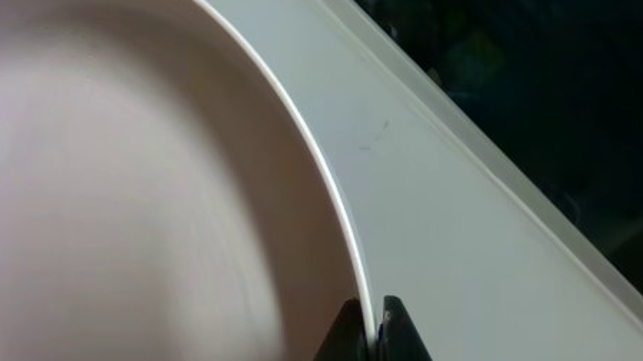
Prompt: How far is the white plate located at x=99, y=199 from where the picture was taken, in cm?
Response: 15.0

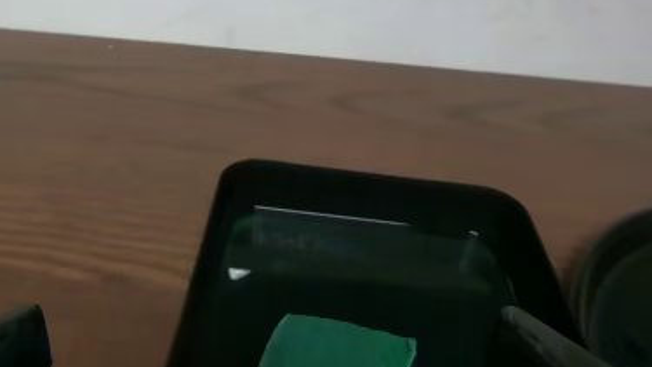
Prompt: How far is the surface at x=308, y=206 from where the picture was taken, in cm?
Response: 38.0

